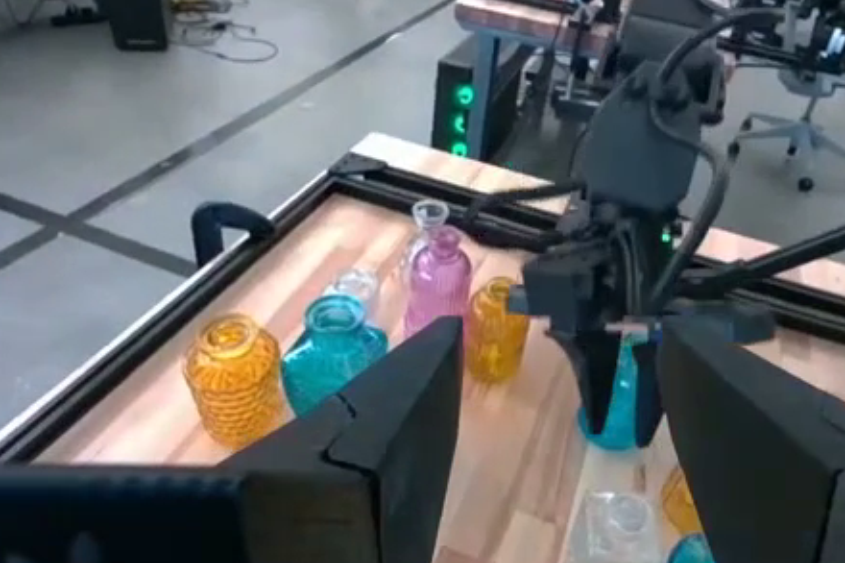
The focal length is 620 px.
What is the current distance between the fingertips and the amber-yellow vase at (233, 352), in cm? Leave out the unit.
43.9
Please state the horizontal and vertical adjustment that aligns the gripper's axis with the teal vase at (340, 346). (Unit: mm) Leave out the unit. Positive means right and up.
-145, -191
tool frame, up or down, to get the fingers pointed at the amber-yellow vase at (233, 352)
down
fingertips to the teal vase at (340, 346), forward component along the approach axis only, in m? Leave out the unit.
0.329
